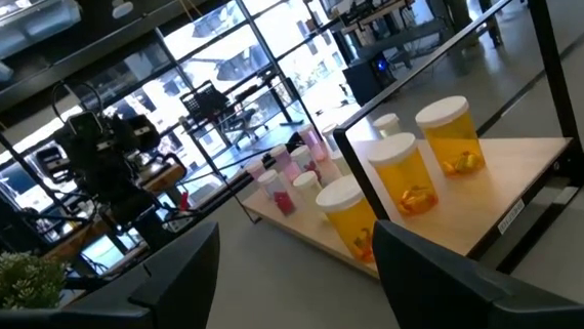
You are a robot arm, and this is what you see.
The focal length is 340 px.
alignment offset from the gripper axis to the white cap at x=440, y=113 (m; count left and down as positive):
[-0.142, -0.010]
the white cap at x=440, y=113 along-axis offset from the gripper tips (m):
0.211
